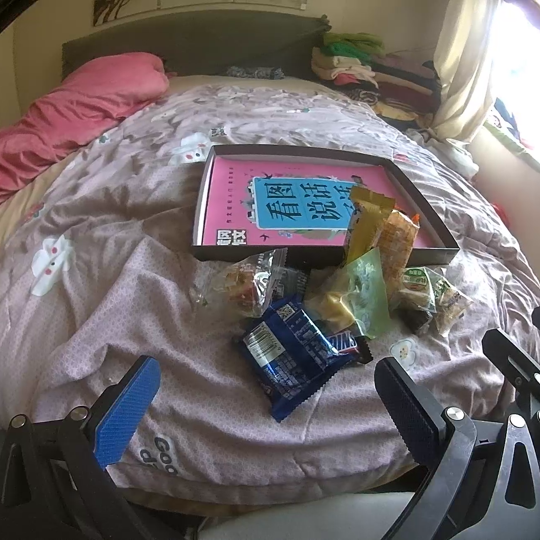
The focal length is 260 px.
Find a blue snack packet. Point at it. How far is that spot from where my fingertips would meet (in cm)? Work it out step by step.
Where the fingertips would meet: pixel (269, 351), depth: about 13.1 cm
Blue snack packet: pixel (290, 353), depth: about 17.3 cm
Ahead = object depth - fingertip depth = 17.3 - 13.1 = 4.2 cm
Right of the fingertips: about 1.4 cm
Down from the fingertips: about 1.3 cm
Distance = sqrt(ahead^2 + right^2 + down^2) = sqrt(4.2^2 + 1.4^2 + 1.3^2) = 4.6 cm
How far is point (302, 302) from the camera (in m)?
0.205
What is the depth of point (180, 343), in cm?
18.0
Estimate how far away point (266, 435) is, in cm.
15.6
